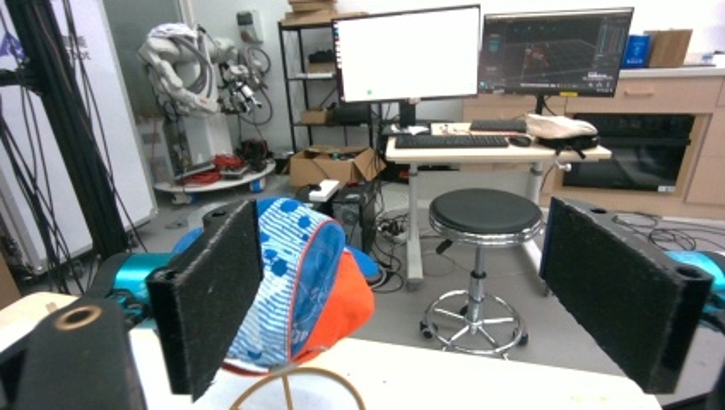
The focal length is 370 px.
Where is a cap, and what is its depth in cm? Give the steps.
Pixel: (300, 274)
Endpoints: (294, 361), (322, 215)
Size in pixels = √((322 − 294)² + (361 − 215)²) = 149 px
True size ≈ 10.9 cm
Depth = focal length × true size / size in pixels = 370 × 10.9 / 149 = 27.1 cm
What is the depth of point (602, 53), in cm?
145.8
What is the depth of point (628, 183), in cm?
226.9
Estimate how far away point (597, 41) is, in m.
1.456
